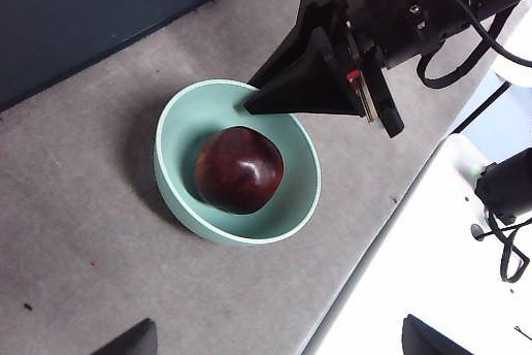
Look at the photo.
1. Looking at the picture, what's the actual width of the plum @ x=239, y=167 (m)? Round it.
0.06 m
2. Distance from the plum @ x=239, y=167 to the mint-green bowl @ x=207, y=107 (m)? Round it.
0.06 m
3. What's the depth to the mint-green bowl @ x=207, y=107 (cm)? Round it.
34 cm
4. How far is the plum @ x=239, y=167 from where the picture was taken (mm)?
309 mm
